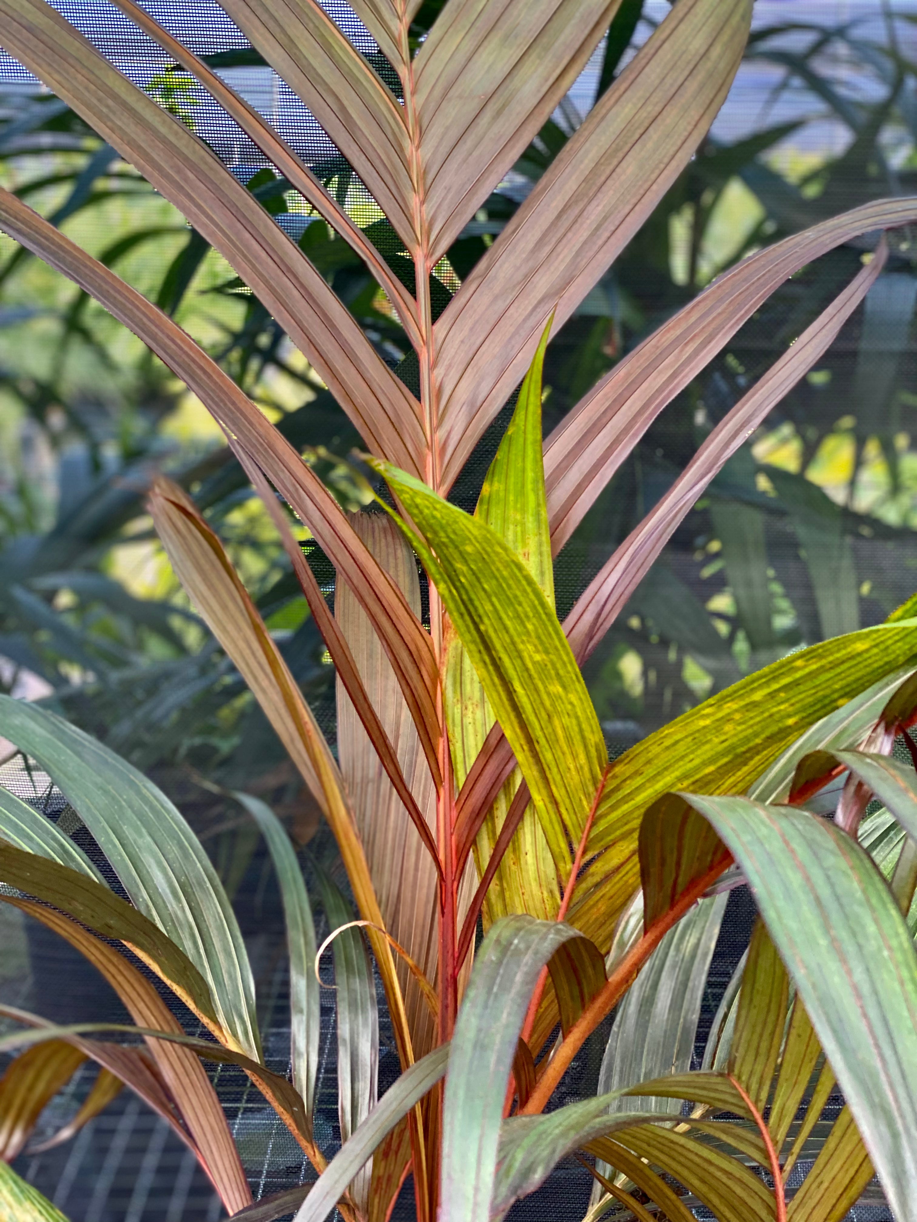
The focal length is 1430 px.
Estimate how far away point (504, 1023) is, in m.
0.47
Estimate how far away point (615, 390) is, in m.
0.67
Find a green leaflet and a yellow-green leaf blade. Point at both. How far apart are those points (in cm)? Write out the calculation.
Green leaflet: at (462, 683), depth: about 66.0 cm
Yellow-green leaf blade: at (515, 660), depth: about 56.1 cm
Difference across the image: about 2.5 cm
Depth difference = 66.0 - 56.1 = 9.9 cm
Distance = sqrt(difference across the image^2 + depth difference^2) = sqrt(2.5^2 + 9.9^2) = 10.2 cm
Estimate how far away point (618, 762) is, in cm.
57.9
